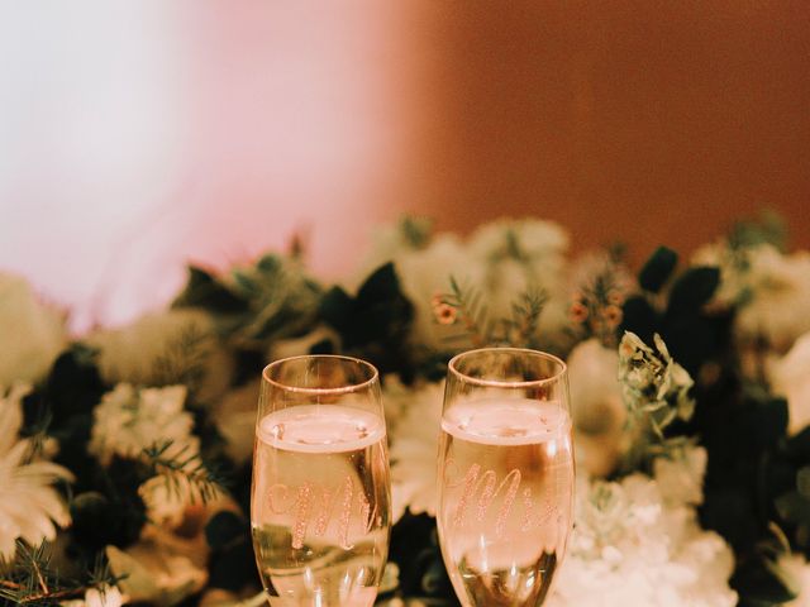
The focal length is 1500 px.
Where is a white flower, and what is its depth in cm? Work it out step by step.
Location: (166, 353)
Edge pixels: (87, 343), (232, 359)
Size in the image = sqrt((232 - 87)**2 + (359 - 343)**2) = 146 px
True size ~ 7.8 cm
Depth = focal length * true size / size in the image = 1500 * 7.8 / 146 = 80.1 cm
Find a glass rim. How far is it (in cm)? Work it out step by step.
Location: (508, 382)
Edge pixels: (447, 367), (567, 369)
Size in the image = sqrt((567 - 447)**2 + (369 - 367)**2) = 120 px
True size ~ 5.0 cm
Depth = focal length * true size / size in the image = 1500 * 5.0 / 120 = 62.5 cm
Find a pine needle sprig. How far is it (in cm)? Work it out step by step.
Location: (185, 472)
Edge pixels: (144, 449), (222, 493)
Size in the image = sqrt((222 - 144)**2 + (493 - 449)**2) = 90 px
True size ~ 4.3 cm
Depth = focal length * true size / size in the image = 1500 * 4.3 / 90 = 71.7 cm
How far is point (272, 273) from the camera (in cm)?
84.8
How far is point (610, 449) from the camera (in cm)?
74.2
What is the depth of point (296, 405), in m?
0.639
